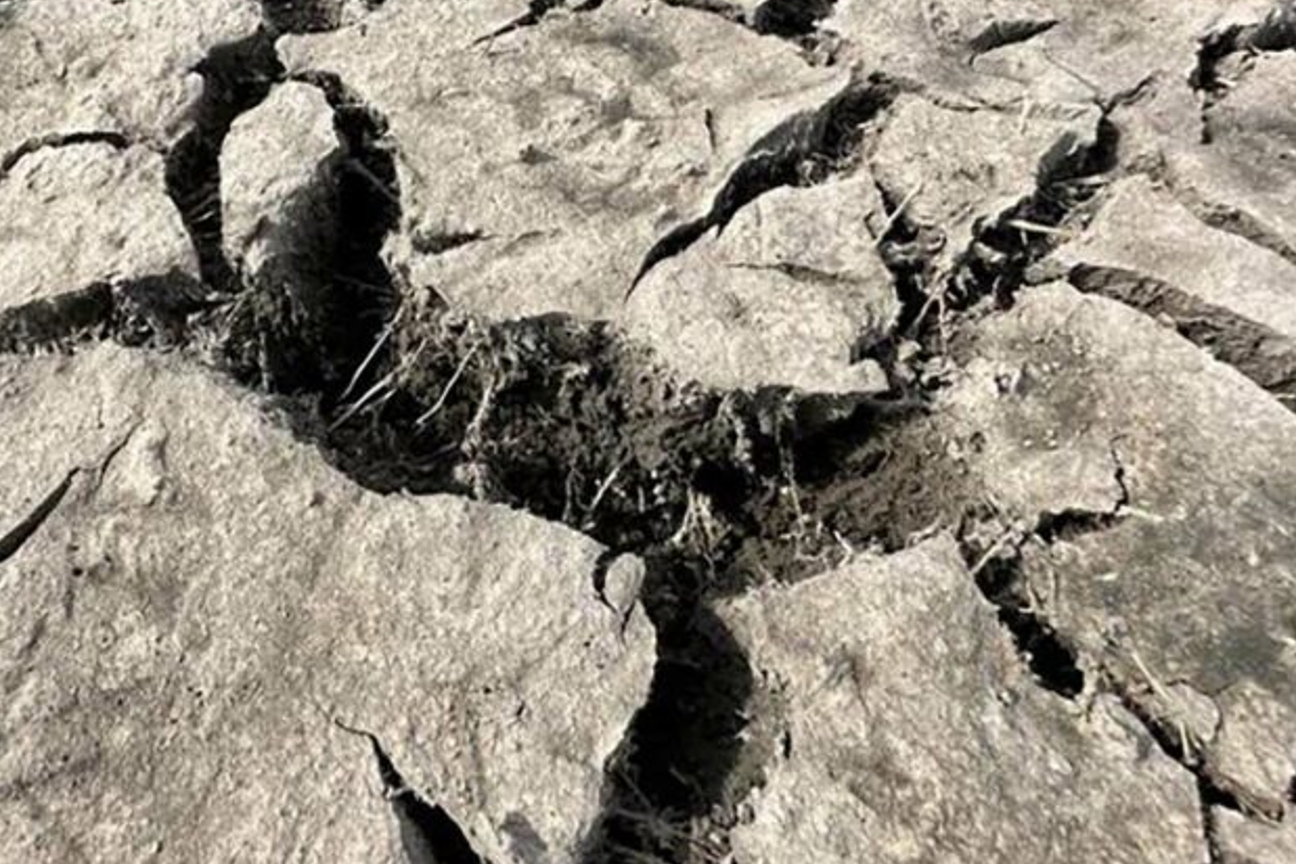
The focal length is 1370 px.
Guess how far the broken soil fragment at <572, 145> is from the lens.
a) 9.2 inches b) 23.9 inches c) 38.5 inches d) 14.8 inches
b
